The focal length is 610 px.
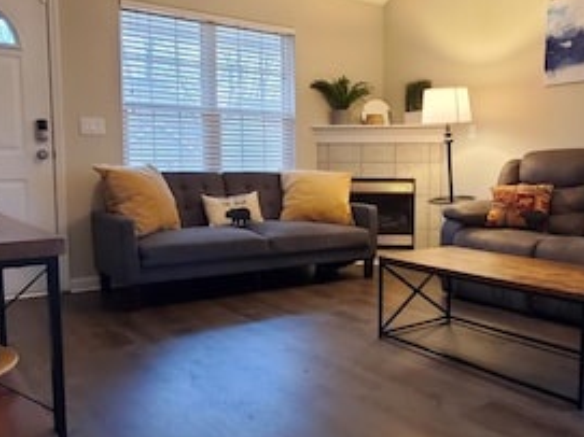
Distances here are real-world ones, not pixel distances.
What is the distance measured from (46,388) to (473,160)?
11.7 feet

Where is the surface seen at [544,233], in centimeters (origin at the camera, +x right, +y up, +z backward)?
(157, -9, -373)

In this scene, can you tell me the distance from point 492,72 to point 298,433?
3541 millimetres

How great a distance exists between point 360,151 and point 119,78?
79.3 inches

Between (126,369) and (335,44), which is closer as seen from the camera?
(126,369)

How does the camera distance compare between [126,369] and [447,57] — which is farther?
[447,57]

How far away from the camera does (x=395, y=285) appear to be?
4.32m

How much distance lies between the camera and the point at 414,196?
5069 millimetres

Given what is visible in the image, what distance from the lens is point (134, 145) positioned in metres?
4.48

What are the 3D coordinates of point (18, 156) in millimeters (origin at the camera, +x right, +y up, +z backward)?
(-1727, 397, -4018)

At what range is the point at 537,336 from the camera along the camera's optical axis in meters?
3.01

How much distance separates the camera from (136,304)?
3.73m

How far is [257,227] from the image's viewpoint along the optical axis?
4293 millimetres

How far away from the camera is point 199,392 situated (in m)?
2.39

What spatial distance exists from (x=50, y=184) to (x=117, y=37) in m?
1.10

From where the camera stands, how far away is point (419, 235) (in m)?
5.10

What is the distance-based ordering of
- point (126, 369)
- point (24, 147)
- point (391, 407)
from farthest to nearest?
1. point (24, 147)
2. point (126, 369)
3. point (391, 407)

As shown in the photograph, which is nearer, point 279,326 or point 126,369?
point 126,369

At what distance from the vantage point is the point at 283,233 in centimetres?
411

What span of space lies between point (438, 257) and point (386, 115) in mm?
2573

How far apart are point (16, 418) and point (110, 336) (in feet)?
6.74

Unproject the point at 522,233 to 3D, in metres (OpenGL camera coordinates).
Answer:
(1.38, -0.09, -3.59)

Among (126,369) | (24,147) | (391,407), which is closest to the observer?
(391,407)
